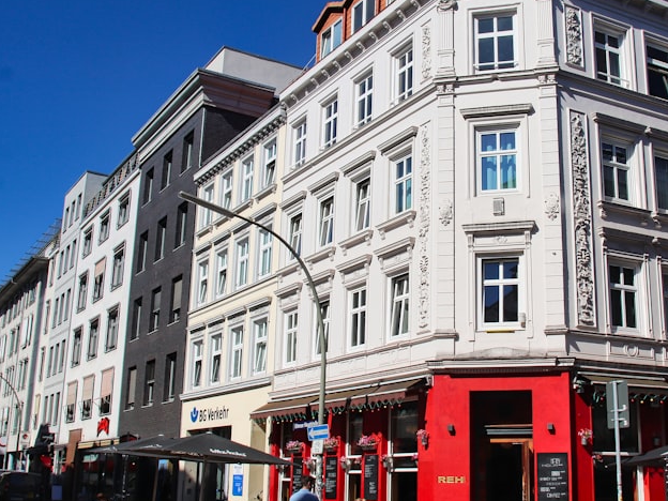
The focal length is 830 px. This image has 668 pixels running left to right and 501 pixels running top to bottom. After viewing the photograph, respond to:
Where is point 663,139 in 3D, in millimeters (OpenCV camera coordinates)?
(8675, -2927, 21130)

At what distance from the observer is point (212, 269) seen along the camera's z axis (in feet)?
110

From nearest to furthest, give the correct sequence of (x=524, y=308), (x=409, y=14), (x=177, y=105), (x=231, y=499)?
1. (x=524, y=308)
2. (x=409, y=14)
3. (x=231, y=499)
4. (x=177, y=105)

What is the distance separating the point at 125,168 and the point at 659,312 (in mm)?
34543

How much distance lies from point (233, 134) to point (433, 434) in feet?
71.3

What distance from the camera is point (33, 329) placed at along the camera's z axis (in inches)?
2436

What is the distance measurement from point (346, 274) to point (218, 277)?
417 inches

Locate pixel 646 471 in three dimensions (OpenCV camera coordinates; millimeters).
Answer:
(7155, 5083, 18450)

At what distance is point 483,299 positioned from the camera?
62.5 ft

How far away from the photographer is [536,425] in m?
17.7

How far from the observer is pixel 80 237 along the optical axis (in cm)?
5411

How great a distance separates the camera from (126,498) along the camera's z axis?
1403 inches

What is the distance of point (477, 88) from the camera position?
2035 centimetres

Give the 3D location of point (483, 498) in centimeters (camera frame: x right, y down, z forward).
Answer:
(330, 548, 1807)

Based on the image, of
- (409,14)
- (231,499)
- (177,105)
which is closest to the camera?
(409,14)

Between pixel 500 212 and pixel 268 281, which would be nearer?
pixel 500 212

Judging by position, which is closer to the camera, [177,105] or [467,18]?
[467,18]

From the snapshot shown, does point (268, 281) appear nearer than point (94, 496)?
Yes

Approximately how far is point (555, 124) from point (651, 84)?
432 centimetres

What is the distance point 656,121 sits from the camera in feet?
69.7

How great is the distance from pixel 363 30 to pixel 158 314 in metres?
18.9

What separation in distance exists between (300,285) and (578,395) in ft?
34.6

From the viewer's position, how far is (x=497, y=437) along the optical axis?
18495mm
